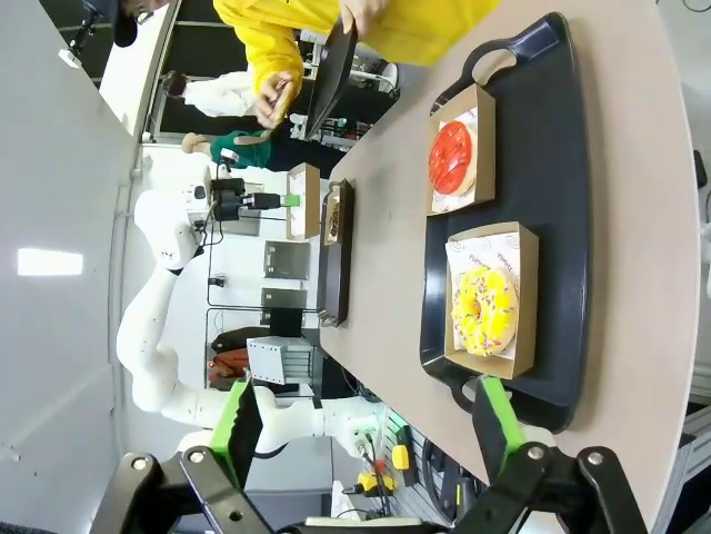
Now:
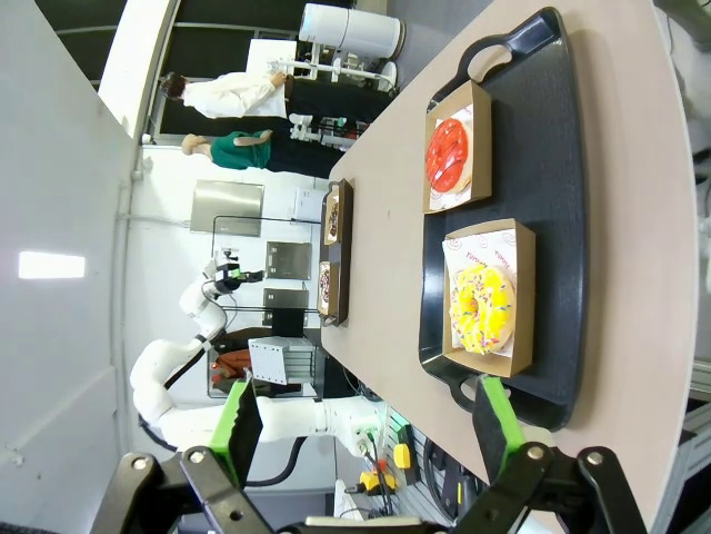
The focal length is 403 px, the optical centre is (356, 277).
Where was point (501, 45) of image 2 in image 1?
[506, 49]
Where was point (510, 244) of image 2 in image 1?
[513, 247]
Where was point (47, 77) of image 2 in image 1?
[48, 74]
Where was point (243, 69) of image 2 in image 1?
[244, 68]
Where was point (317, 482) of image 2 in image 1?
[313, 482]
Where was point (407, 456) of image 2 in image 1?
[405, 457]
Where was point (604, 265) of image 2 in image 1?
[607, 269]
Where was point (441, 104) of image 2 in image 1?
[445, 106]
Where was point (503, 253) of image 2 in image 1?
[506, 255]
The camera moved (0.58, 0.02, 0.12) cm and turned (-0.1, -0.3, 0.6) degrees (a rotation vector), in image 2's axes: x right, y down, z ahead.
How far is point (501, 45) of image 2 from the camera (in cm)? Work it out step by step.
In image 1: (506, 49)
Lens distortion: too large to triangulate
Depth by eye ≈ 38.1 cm
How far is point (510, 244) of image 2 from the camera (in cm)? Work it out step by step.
In image 1: (513, 247)
Lens distortion: too large to triangulate
Depth by eye ≈ 35.6 cm
